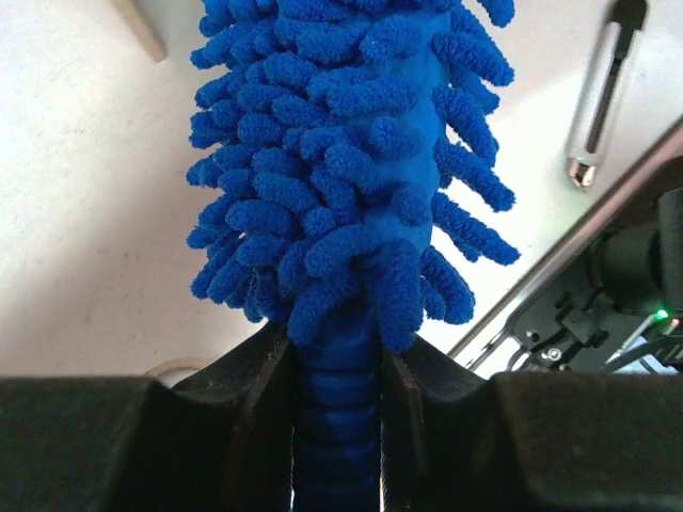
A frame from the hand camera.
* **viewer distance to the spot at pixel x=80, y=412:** 0.03 meters
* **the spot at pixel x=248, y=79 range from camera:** 0.11 meters
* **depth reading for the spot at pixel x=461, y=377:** 0.08 meters
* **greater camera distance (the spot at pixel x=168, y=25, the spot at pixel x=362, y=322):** The spot at pixel x=168, y=25
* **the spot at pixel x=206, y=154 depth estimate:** 0.32 meters
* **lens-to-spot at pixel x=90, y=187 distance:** 0.32 meters
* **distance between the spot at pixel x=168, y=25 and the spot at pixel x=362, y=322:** 0.34 meters
